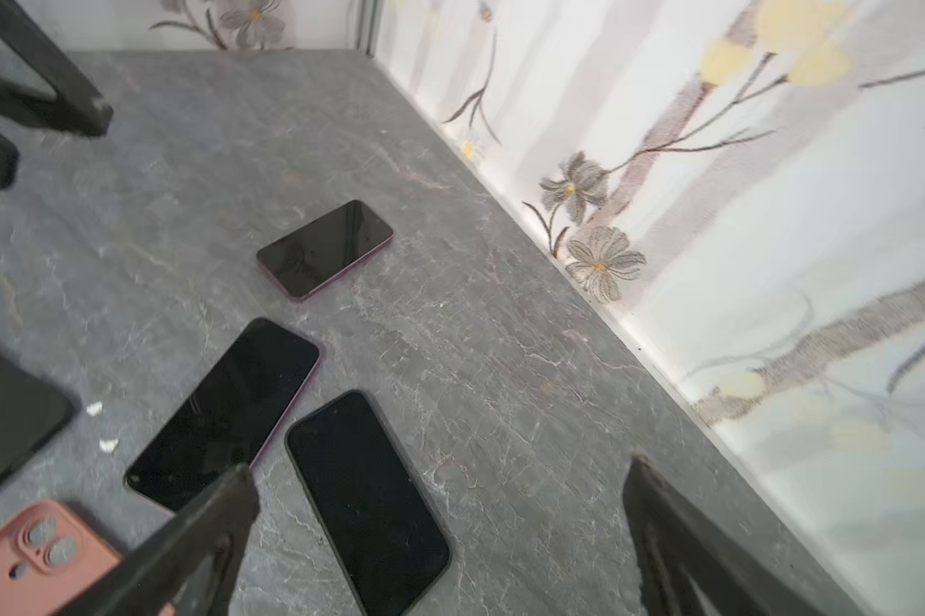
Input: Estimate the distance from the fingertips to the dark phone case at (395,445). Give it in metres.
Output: 0.248 metres
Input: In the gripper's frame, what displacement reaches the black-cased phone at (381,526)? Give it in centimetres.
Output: left 4.0 centimetres, then down 20.3 centimetres, then forward 11.3 centimetres
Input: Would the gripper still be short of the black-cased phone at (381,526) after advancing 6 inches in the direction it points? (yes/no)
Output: no
